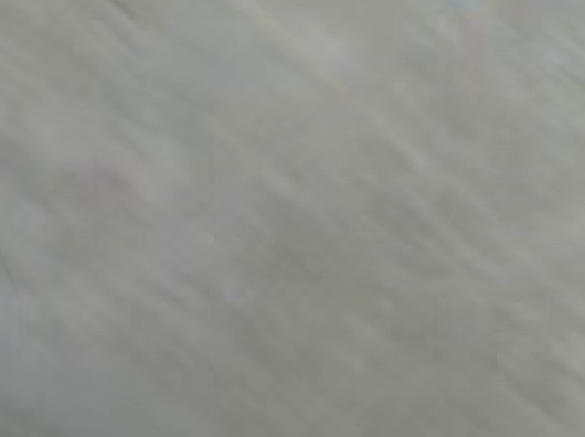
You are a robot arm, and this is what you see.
Tell me the distance between pixel column 78, row 124 and pixel column 486, row 104. (in centimetres)
They're about 35.0 centimeters apart.
Give me the depth of pixel column 334, row 367. (in centimetres)
Maybe 85.0 centimeters.
Report the point-to-point distance between pixel column 513, row 252 and pixel column 548, row 3. (in centimetres)
About 23.4 centimeters, straight-line.
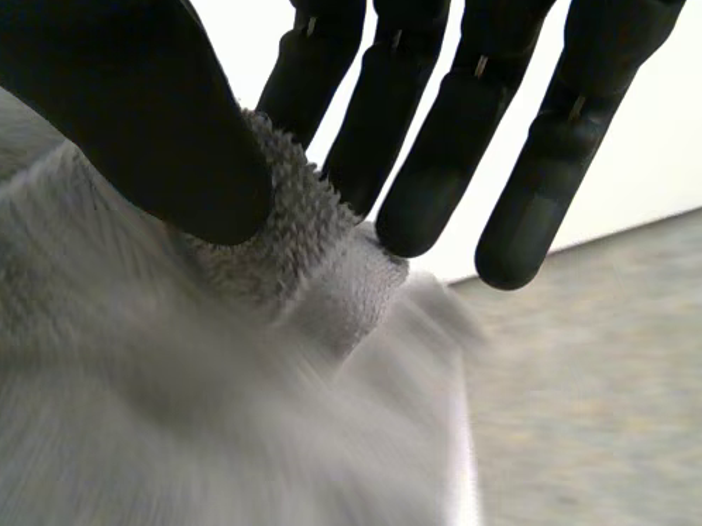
Tell me the distance between pixel column 481, row 189 and pixel column 485, row 302. (in centimetres)
They're about 17.7 centimeters apart.
Give me the depth of pixel column 479, row 354. (in centimetres)
Maybe 78.4 centimeters.
Report the point-to-point distance between pixel column 479, row 354 and pixel column 491, row 512. (in centimetres)
About 22.0 centimeters, straight-line.
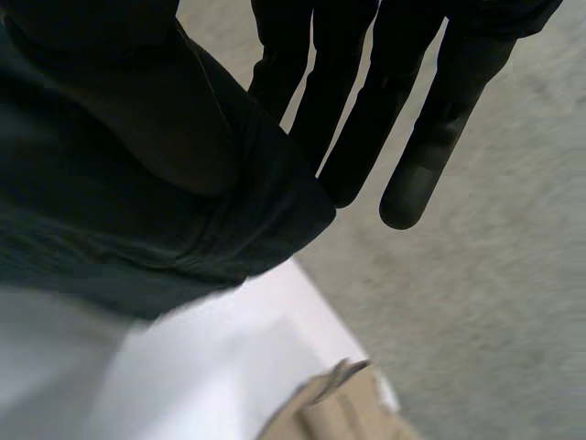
Tell me the distance between pixel column 577, row 137 and pixel column 275, row 363. (in centimetres)
They're about 62.6 centimeters apart.
Give me the depth of pixel column 189, row 369. (in centimetres)
Maybe 39.5 centimeters.
Report the point-to-point distance between pixel column 90, row 339 and pixel column 234, row 413. (in centimetres)
About 17.8 centimeters, straight-line.
